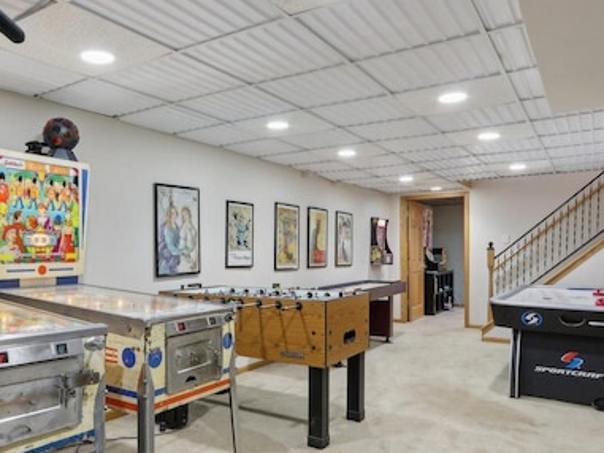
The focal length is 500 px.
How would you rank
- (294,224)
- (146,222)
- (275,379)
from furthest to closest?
(294,224) > (275,379) > (146,222)

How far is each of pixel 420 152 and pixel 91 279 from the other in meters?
3.83

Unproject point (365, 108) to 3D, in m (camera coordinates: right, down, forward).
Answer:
(0.46, -0.90, 4.02)

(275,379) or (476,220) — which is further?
(476,220)

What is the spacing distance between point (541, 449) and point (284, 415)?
1826mm

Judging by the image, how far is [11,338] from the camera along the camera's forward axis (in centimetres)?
136

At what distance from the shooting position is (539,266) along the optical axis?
8943mm

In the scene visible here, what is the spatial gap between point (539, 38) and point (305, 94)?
1565 millimetres

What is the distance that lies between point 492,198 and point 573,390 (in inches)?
195

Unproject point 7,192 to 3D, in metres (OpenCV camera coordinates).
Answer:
(-1.71, -0.20, 2.70)

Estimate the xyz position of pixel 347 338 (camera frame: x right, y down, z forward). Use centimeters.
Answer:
(33, 84, 378)

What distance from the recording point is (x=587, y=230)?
8754 mm

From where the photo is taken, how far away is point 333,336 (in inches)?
139

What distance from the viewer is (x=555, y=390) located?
4.77 m

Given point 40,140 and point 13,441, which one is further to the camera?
point 40,140

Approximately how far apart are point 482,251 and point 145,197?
663 centimetres

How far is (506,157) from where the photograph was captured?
20.9ft

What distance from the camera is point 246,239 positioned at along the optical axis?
566 cm

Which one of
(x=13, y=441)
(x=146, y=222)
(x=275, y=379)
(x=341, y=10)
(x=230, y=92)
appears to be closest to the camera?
(x=13, y=441)

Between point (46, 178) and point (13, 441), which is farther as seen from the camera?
point (46, 178)

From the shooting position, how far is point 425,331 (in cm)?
837

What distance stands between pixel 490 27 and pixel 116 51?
6.37 ft

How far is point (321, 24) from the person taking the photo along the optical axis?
254cm
